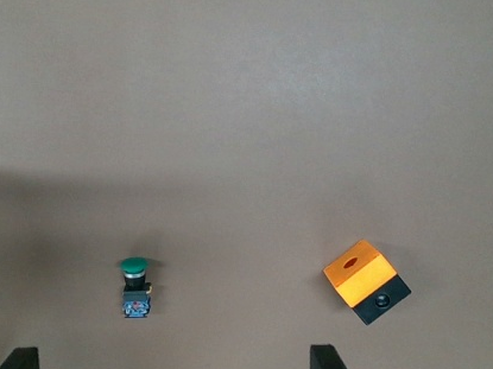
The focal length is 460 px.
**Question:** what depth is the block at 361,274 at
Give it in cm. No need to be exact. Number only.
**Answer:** 57

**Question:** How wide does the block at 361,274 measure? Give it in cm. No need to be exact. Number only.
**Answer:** 7

